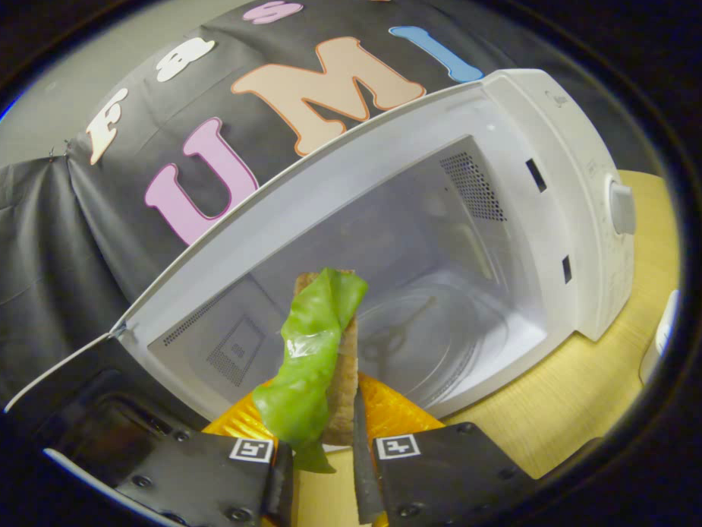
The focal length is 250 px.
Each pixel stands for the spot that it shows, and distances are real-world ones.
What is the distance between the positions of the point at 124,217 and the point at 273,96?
0.539 m

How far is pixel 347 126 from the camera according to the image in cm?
41.7

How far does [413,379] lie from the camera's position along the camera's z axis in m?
0.192

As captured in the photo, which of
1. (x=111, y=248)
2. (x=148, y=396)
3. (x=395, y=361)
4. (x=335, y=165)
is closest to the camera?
(x=335, y=165)

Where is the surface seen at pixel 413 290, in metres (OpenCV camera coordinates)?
(0.092, 0.044, 0.348)

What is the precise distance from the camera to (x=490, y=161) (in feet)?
0.384

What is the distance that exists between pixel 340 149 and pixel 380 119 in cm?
2.7

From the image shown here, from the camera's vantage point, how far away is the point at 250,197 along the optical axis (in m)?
0.100

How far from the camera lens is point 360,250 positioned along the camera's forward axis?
1.374 feet

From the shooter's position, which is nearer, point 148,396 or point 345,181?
point 345,181

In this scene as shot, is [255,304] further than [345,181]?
Yes

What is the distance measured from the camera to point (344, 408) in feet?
0.317

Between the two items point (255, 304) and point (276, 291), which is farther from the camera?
point (276, 291)

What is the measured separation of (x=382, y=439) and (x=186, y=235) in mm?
588

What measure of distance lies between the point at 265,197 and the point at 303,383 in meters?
0.094

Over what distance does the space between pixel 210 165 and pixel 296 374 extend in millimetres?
529

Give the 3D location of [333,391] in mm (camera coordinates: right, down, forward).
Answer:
(-7, 70, 103)

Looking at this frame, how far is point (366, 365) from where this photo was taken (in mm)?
241

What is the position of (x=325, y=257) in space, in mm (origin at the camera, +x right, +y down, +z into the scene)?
(-44, -13, 415)

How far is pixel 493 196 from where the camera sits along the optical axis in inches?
5.53

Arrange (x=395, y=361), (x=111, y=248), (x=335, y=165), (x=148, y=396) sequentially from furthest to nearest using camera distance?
1. (x=111, y=248)
2. (x=148, y=396)
3. (x=395, y=361)
4. (x=335, y=165)

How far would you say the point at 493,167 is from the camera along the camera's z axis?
120 mm
